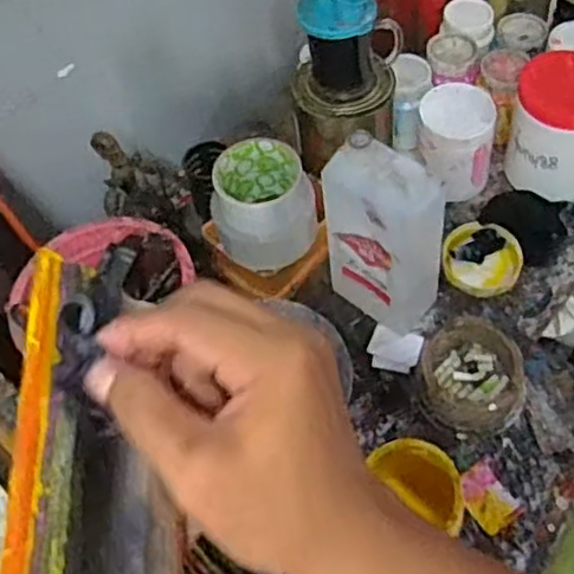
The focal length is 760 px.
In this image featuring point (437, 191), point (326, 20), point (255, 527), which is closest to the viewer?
point (255, 527)

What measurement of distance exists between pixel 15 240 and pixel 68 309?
1.577ft

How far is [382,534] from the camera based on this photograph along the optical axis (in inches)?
11.95

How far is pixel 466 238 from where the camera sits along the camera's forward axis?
0.808m

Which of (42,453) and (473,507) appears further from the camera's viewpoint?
(473,507)

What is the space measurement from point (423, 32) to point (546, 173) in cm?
26.4

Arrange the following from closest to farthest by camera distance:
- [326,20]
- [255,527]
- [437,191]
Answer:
[255,527]
[437,191]
[326,20]

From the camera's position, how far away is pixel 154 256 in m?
0.690

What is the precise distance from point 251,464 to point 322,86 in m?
0.548

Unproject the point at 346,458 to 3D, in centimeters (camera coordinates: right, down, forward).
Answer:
(2.4, 6.4, 30.2)

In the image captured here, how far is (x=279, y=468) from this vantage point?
28.6 cm

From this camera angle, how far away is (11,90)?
791 mm

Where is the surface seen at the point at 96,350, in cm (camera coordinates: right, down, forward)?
(-7.4, 2.3, 31.5)

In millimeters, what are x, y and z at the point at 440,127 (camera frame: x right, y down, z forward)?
(162, -168, 771)

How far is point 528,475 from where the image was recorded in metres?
0.685

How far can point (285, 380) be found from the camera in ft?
0.935

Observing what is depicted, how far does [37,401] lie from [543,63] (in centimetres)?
64.5

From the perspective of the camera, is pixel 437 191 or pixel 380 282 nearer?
pixel 437 191

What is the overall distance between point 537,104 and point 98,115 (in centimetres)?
48.9

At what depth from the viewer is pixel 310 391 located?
0.290 metres

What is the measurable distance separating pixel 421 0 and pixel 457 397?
1.599 ft

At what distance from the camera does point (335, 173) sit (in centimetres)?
64.3

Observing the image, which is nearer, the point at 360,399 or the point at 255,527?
the point at 255,527
